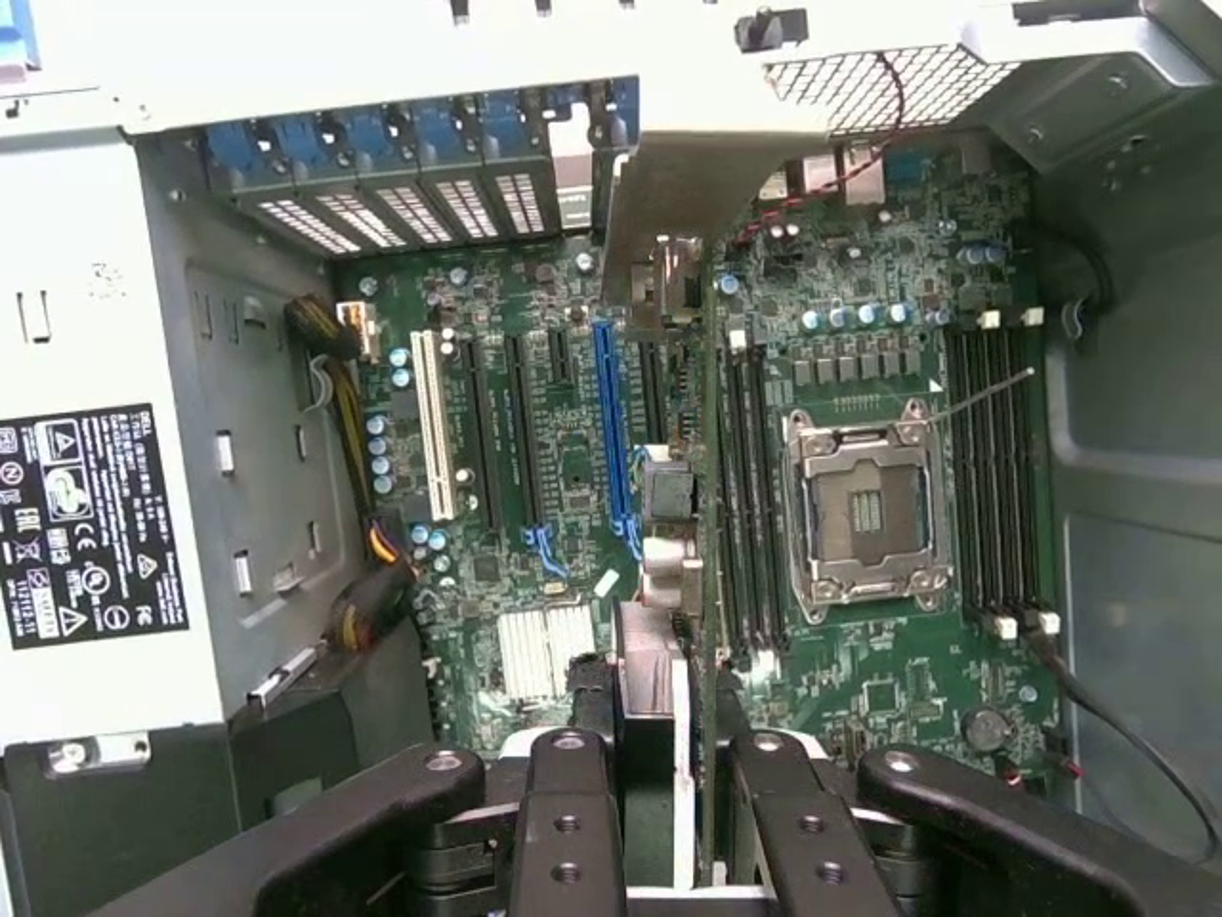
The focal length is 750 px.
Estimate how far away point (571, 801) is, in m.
0.091
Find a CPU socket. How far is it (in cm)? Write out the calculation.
Pixel: (863, 486)
Edge pixels: (859, 427), (873, 598)
Size in pixels = √((873 − 859)² + (598 − 427)²) = 172 px
True size ≈ 8.2 cm
Distance = focal length × true size / size in pixels = 750 × 8.2 / 172 = 35.8 cm
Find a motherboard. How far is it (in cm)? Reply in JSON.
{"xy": [854, 358], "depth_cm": 35.2}
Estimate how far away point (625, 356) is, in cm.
34.9
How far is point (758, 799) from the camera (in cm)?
9.3
